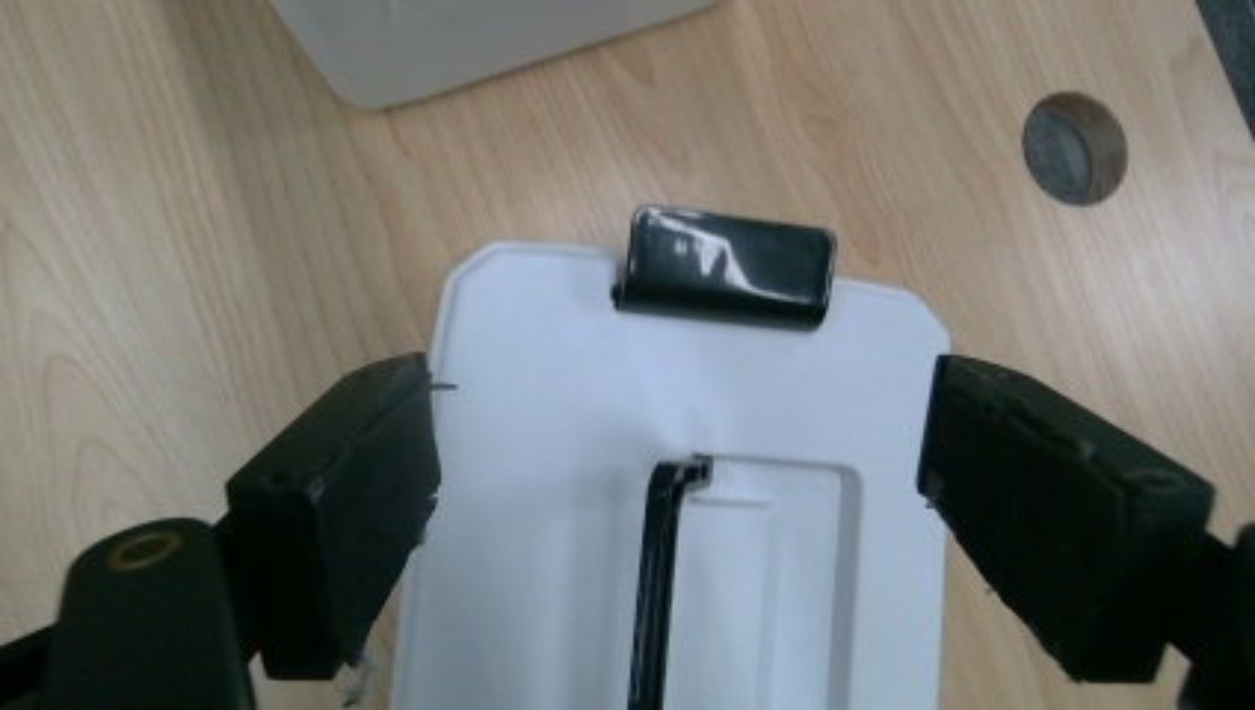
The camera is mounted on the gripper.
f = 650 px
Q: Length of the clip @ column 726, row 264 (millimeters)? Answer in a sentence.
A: In real life, the clip @ column 726, row 264 is about 64 mm long.
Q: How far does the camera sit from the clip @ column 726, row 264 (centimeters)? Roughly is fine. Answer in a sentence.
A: The depth of the clip @ column 726, row 264 is 20 cm.
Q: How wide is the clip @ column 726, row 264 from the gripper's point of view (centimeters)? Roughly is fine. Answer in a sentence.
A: The breadth of the clip @ column 726, row 264 is about 3 cm.
